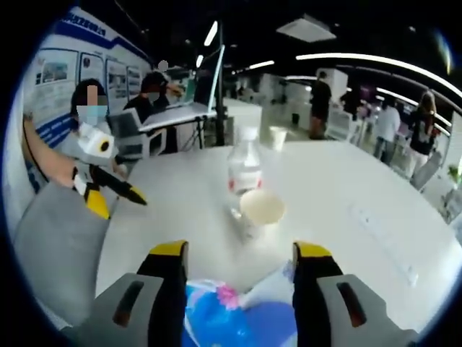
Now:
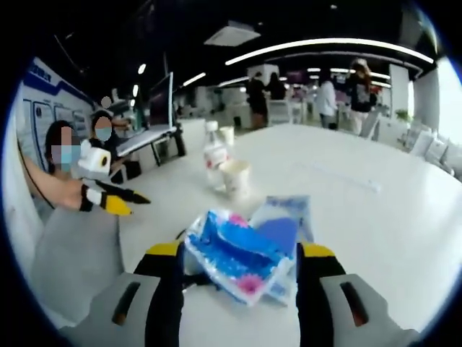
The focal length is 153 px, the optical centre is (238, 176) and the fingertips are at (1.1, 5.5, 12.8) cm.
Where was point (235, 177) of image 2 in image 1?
[256, 226]
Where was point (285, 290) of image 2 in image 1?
out of view
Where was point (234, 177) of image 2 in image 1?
[255, 226]
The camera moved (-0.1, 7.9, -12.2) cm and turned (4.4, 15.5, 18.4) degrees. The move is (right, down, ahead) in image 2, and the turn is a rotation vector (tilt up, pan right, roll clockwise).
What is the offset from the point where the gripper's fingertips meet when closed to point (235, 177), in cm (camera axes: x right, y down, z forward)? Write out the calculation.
Match in image 1: (256, 226)
Lens distortion: small
Corrected for the turn = (256, 226) rotated by (-4.4, -15.5, -18.4) degrees = (232, 237)
Disparity in y = 237 − 177 = 60 px
Pixels from centre = 237 − 176 = 61 px
Depth = (focal length × move down − pixels from centre × move ahead) ÷ disparity = (153 × 7.9 − 61 × (-12.2)) ÷ 60 = (1208.7 − (-744.2)) ÷ 60 = 1952.9 ÷ 60 = 32.5 cm
Right of the camera = (x − centre x) × depth ÷ focal length = (235 − 238) × 32.5 ÷ 153 = -0.6 cm
Down from the camera = (y − centre y) × depth ÷ focal length = (177 − 176) × 32.5 ÷ 153 = 0.2 cm
Offset = (right, down, depth) − fingertips = (-0.6, 0.2, 32.5) − (1.1, 5.5, 12.8) = (-1.7, -5.3, 19.7) cm
Between the fingers? no
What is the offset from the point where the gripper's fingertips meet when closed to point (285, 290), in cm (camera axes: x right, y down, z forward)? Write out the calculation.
Match in image 1: out of view, so can't triangulate
Depth ≈ 15.3 cm
Right of the camera ≈ 6.2 cm
Down from the camera ≈ 14.9 cm
Offset = (right, down, depth) − fingertips = (6.2, 14.9, 15.3) − (1.1, 5.5, 12.8) = (5.1, 9.4, 2.5) cm
Between the fingers? no
